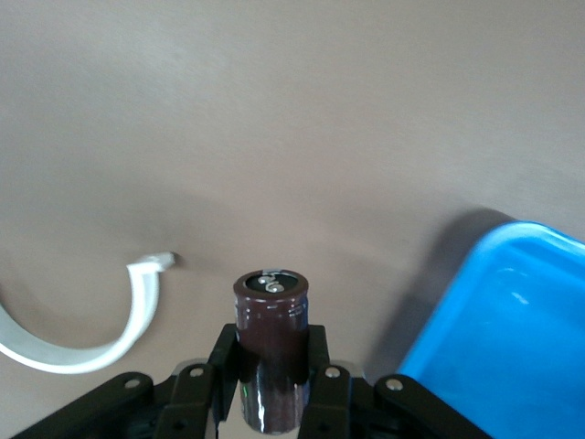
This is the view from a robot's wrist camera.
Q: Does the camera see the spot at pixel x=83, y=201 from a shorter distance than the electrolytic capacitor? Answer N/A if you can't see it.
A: No
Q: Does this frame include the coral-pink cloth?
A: No
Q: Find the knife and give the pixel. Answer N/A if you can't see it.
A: N/A
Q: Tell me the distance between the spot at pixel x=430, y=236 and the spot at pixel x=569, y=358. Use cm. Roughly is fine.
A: 16 cm
